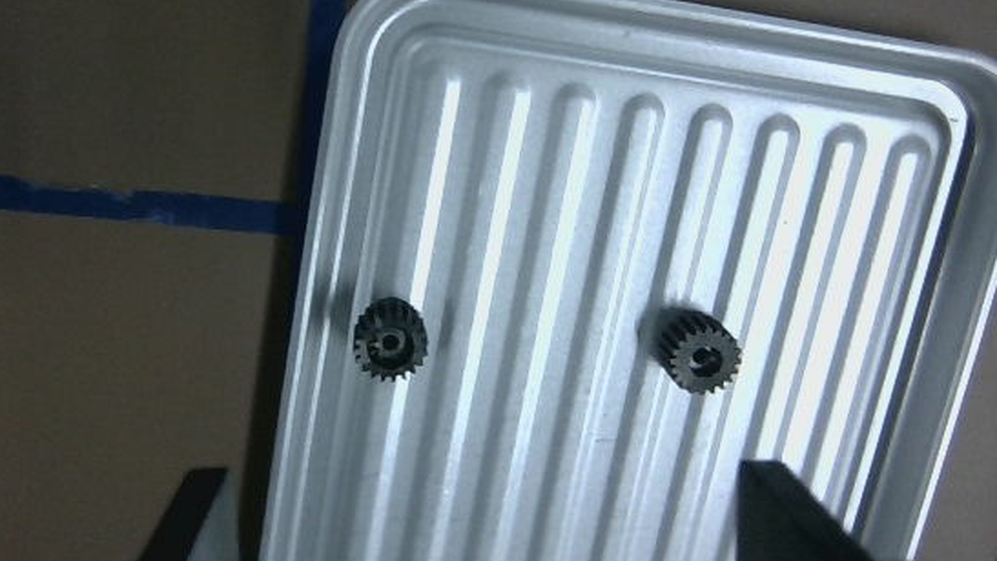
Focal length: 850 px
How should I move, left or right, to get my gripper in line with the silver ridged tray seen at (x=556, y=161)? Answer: Right.
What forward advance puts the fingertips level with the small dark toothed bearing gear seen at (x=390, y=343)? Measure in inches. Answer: 3 in.
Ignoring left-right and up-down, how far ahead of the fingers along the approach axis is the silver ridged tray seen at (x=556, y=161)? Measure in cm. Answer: 9 cm.
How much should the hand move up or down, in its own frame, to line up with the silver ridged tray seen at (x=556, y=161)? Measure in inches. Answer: Up 2 in.
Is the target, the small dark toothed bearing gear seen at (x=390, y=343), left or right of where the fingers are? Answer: Left.
